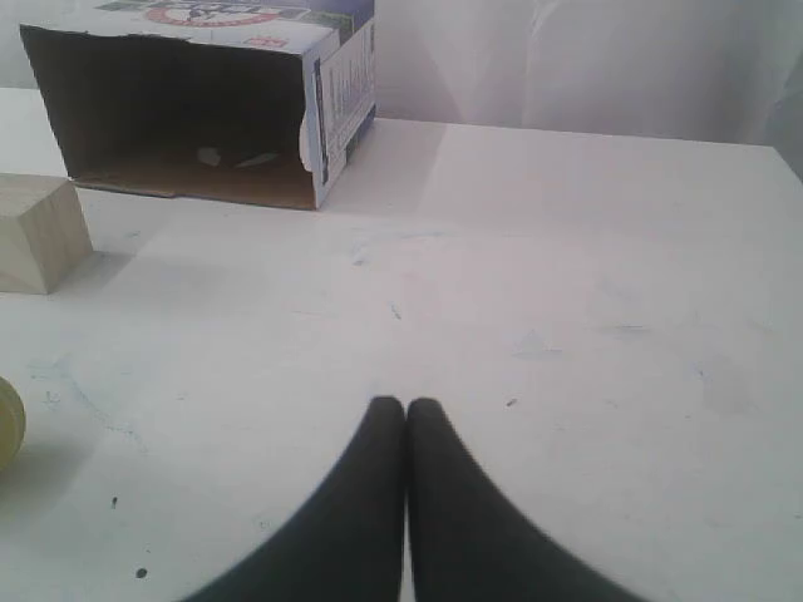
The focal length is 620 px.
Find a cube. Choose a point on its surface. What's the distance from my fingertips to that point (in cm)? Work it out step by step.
Where the fingertips would meet: pixel (397, 439), depth: about 12.0 cm
Cube: pixel (39, 230), depth: about 43.5 cm
Ahead = object depth - fingertip depth = 43.5 - 12.0 = 31.5 cm
Right of the fingertips: about -25.1 cm
Down from the fingertips: about -6.4 cm
Total distance = sqrt(ahead^2 + right^2 + down^2) = sqrt(31.5^2 + (-25.1)^2 + (-6.4)^2) = 40.8 cm
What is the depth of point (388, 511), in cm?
7.7
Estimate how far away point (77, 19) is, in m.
0.556
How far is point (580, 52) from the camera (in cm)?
74.8
